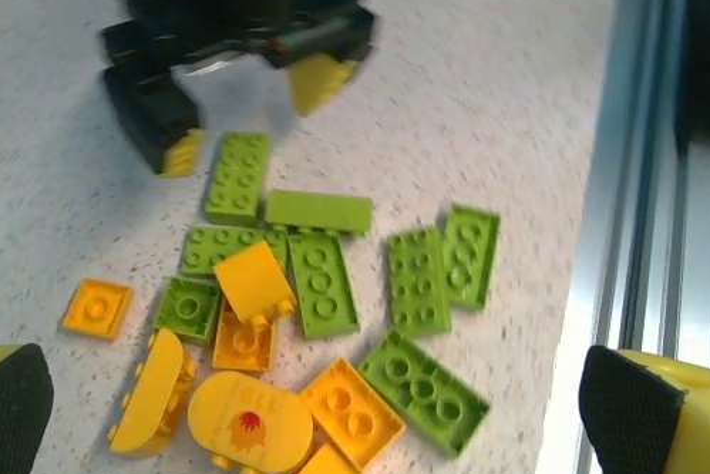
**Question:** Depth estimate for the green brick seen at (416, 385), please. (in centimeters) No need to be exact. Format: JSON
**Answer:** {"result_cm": 29}

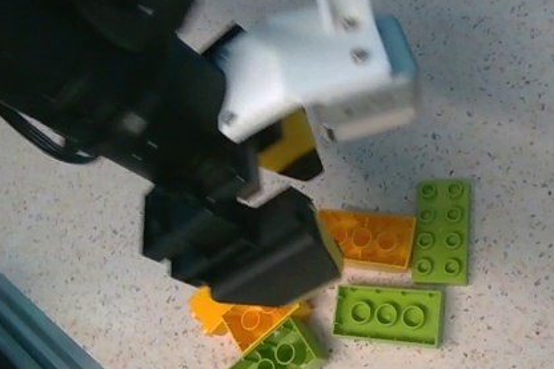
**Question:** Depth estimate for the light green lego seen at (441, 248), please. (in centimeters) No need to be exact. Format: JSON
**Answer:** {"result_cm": 31}

